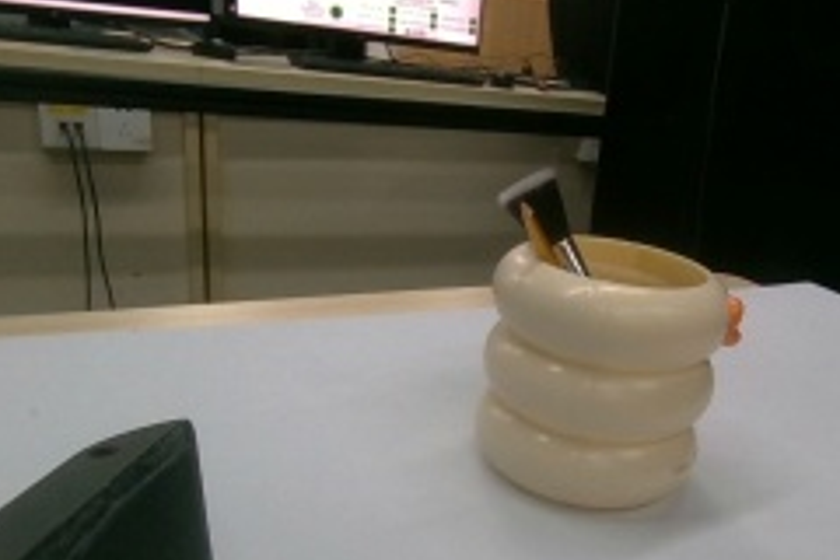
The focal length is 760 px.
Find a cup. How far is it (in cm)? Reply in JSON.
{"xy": [607, 337], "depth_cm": 28.9}
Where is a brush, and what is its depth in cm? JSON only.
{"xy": [554, 232], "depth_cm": 32.7}
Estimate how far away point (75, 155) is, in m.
1.32
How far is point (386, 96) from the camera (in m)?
1.24
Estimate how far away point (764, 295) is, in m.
0.67
